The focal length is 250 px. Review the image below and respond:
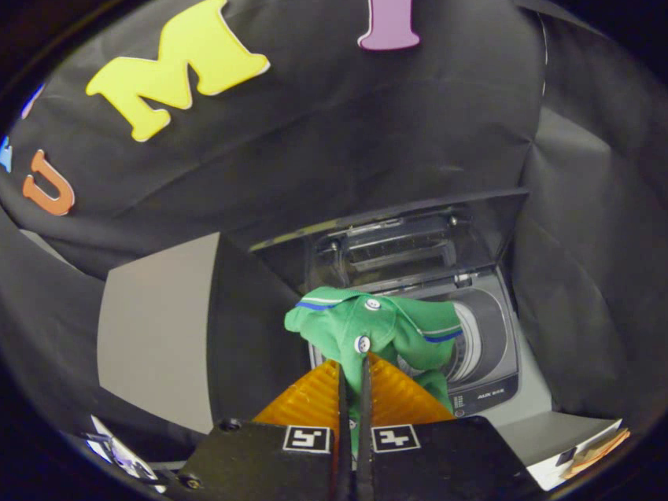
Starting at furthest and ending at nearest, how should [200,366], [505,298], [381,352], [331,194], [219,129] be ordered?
1. [331,194]
2. [219,129]
3. [505,298]
4. [200,366]
5. [381,352]

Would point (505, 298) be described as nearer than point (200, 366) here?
No

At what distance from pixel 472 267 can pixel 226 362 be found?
0.413 metres

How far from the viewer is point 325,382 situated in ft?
0.350

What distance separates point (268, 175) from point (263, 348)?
0.488 m

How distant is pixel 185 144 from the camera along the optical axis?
461 millimetres

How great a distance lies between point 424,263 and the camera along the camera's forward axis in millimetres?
364

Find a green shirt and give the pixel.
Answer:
(396,333)

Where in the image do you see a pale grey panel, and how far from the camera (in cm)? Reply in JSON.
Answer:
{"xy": [156, 325], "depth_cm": 29.5}

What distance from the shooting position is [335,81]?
16.24 inches

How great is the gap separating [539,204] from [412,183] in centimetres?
41.1

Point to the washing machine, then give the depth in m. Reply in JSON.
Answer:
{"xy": [488, 363], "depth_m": 0.341}

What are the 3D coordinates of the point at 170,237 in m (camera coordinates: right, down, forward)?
(-0.589, -0.056, 0.768)

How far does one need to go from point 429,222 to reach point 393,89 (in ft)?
1.379

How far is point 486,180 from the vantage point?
0.629 m

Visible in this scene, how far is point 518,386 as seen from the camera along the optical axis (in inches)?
11.26

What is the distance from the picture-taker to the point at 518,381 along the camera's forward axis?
0.958ft

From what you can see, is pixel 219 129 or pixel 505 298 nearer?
pixel 505 298

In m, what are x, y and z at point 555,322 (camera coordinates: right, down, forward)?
(0.683, 0.257, 0.527)

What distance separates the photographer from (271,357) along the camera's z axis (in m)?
0.372
